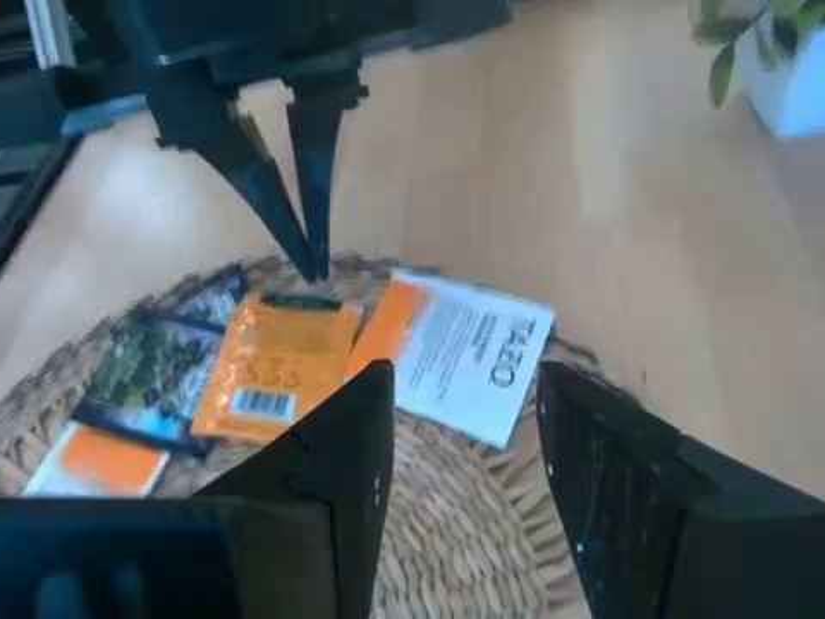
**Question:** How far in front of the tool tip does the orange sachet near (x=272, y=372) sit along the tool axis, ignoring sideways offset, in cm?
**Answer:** 13.8 cm

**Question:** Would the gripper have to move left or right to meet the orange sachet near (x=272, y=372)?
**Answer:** left

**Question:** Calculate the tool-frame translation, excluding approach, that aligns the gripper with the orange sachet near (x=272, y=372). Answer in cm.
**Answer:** 7.5 cm to the left and 6.5 cm down

